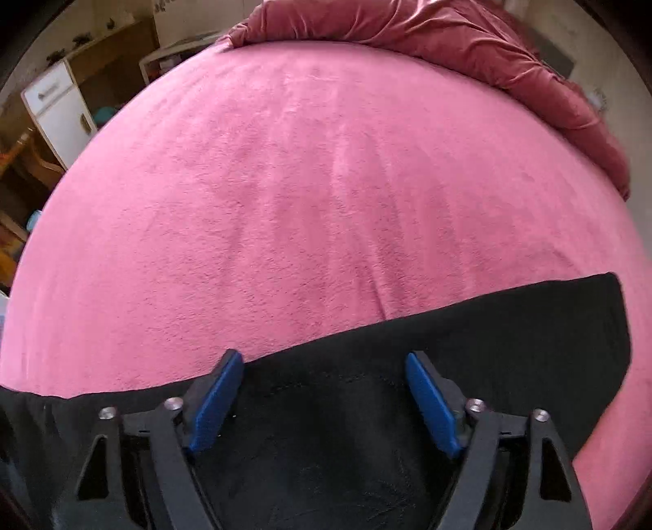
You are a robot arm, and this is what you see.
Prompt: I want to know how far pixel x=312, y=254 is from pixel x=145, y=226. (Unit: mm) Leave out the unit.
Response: 145

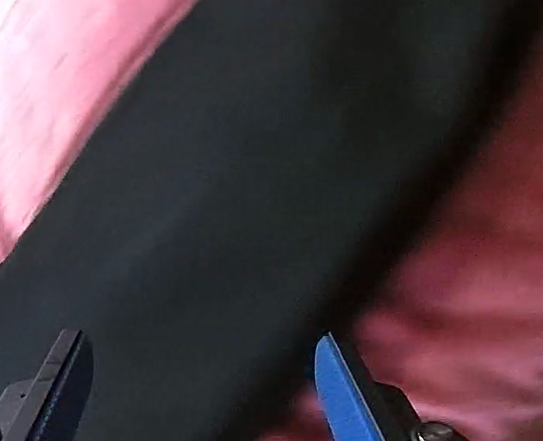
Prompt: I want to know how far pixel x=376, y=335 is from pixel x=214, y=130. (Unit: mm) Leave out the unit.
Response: 112

